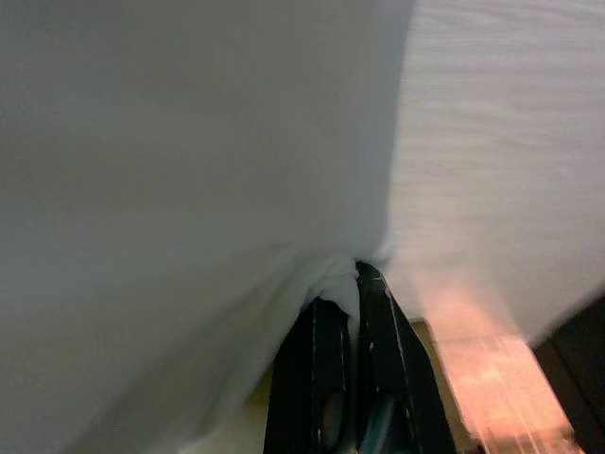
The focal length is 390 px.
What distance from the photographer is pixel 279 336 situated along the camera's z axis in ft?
0.228

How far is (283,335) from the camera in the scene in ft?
0.228
